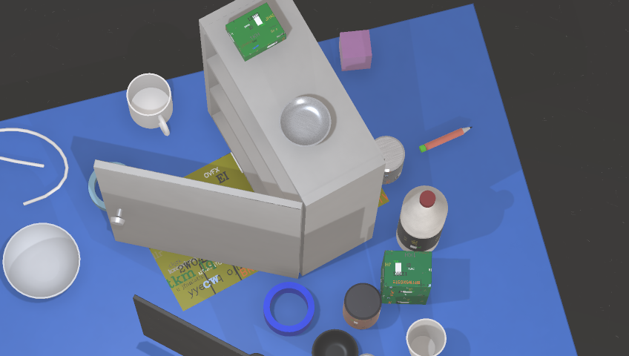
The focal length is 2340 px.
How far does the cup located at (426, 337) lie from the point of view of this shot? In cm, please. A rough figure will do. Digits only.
467
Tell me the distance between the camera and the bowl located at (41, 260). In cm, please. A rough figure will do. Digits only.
470
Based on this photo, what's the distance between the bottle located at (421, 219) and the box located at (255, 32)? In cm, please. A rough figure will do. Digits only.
55
